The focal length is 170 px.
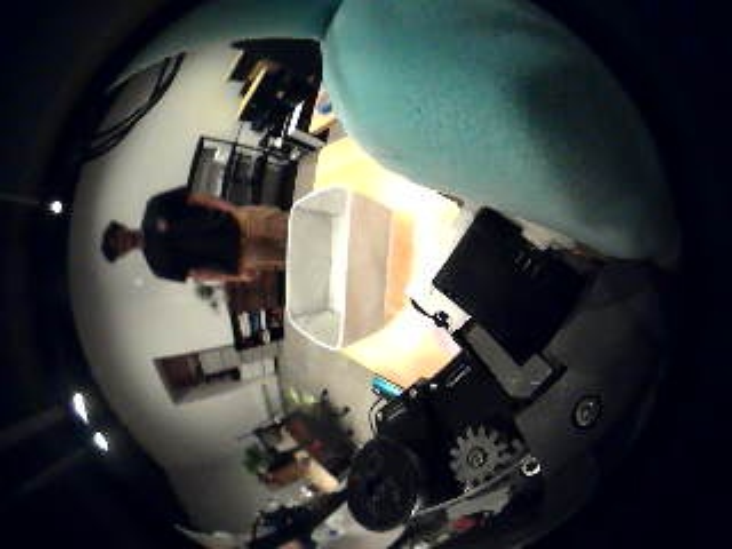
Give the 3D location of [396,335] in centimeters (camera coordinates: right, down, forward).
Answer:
(9.0, 17.2, 43.3)

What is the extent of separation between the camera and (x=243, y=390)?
2285 mm

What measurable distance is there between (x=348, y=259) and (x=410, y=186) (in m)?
0.246

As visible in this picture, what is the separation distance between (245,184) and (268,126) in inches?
34.64

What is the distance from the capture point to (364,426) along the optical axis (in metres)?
1.504

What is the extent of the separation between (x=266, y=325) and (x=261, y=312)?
238 mm

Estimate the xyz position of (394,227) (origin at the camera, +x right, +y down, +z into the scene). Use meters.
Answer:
(0.081, -0.107, 0.426)

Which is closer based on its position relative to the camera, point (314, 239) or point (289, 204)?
point (314, 239)

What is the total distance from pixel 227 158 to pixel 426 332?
110.33 inches

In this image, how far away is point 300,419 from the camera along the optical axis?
5.339 ft

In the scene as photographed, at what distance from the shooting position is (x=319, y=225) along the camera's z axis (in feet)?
1.684

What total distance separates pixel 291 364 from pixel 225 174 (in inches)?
117.10

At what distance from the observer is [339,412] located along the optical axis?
176.7 centimetres

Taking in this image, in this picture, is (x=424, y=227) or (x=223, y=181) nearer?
(x=424, y=227)

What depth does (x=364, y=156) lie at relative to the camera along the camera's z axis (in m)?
0.477

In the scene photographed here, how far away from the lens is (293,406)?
101.81 inches

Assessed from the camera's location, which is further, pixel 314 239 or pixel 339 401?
pixel 339 401

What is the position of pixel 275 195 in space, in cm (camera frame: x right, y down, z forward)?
(-130.8, -112.1, 230.4)

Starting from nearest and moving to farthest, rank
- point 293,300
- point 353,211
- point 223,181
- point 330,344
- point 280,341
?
1. point 353,211
2. point 330,344
3. point 293,300
4. point 223,181
5. point 280,341

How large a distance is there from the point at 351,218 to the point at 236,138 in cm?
296.1

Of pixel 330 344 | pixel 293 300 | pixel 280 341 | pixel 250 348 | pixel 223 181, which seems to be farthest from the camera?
pixel 280 341

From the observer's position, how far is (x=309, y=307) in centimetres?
52.3

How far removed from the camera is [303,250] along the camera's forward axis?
1.596 feet
